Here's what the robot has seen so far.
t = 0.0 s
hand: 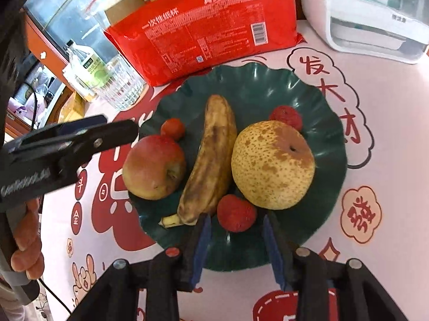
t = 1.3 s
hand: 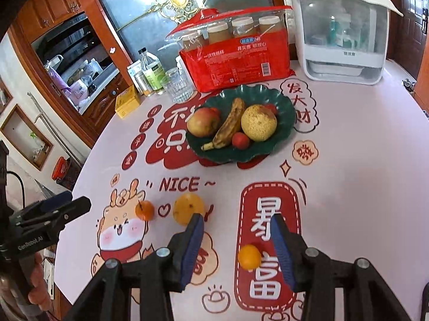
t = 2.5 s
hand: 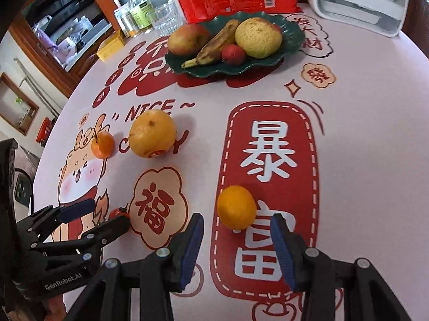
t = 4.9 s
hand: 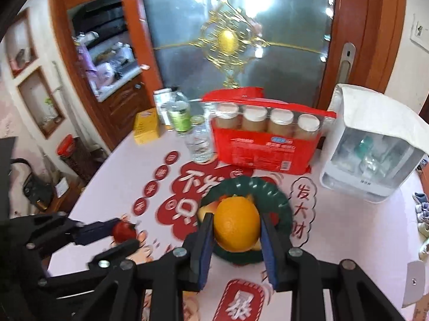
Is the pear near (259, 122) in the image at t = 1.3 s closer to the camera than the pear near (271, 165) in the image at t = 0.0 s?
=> no
